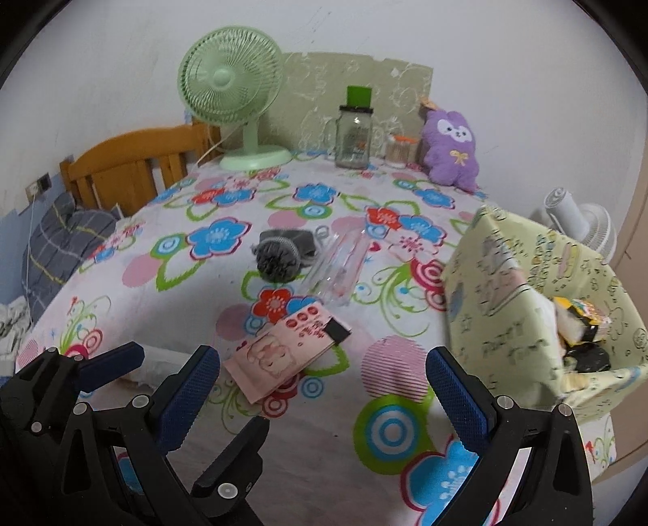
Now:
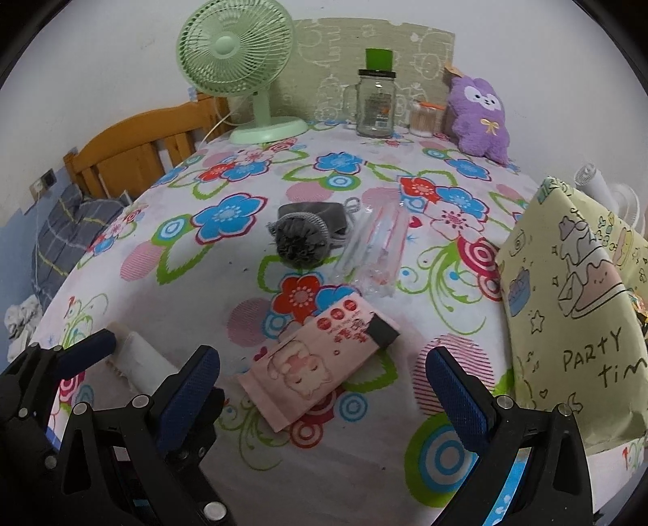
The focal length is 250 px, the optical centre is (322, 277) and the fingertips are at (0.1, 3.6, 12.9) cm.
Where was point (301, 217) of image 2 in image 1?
[278, 241]
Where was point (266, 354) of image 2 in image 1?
[246, 345]
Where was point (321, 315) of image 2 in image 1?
[290, 317]
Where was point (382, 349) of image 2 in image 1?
[336, 344]
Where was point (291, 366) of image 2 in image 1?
[265, 353]
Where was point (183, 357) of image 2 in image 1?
[179, 349]
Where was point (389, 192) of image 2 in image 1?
[355, 221]
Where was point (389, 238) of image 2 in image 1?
[348, 260]
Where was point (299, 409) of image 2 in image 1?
[270, 385]
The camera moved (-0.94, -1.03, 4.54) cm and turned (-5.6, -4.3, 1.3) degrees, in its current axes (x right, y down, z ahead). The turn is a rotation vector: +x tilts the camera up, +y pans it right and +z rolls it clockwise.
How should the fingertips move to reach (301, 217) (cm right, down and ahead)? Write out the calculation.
Match in image 1: (278, 241)
Lens distortion: small
Corrected for the turn = (278, 241) rotated by (5.6, 4.3, -1.3) degrees = (295, 217)
Parallax in x = 295 - 301 = -6 px, too small to triangulate
Estimated depth ≈ 16.8 cm
Right of the camera = (x - centre x) · depth / focal length = (301 - 322) · 16.8 / 250 = -1.4 cm
Down from the camera = (y - centre y) · depth / focal length = (217 - 277) · 16.8 / 250 = -4.0 cm
From the fingertips = (right, down, depth) - fingertips = (-1.4, -4.0, 16.8) - (0.1, 3.6, 12.9) = (-1.5, -7.6, 3.9) cm
Between the fingers? no
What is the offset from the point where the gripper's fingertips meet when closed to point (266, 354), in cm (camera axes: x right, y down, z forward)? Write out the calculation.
Match in image 1: (246, 345)
Lens distortion: small
Corrected for the turn = (246, 345) rotated by (5.6, 4.3, -1.3) degrees = (269, 320)
Parallax in y = 320 - 354 = -34 px
Pixels from centre = 320 - 277 = 43 px
Depth = (focal length · move down - pixels from centre · move ahead) / parallax = (250 · (-1.03) - 43 · 4.54) / (-34) = (-257.5 - 195.22) / (-34) = -452.72 / (-34) = 13.3 cm
Right of the camera ≈ -3.1 cm
Down from the camera ≈ 4.3 cm
From the fingertips = (right, down, depth) - fingertips = (-3.1, 4.3, 13.3) - (0.1, 3.6, 12.9) = (-3.2, 0.7, 0.4) cm
Between the fingers? maybe
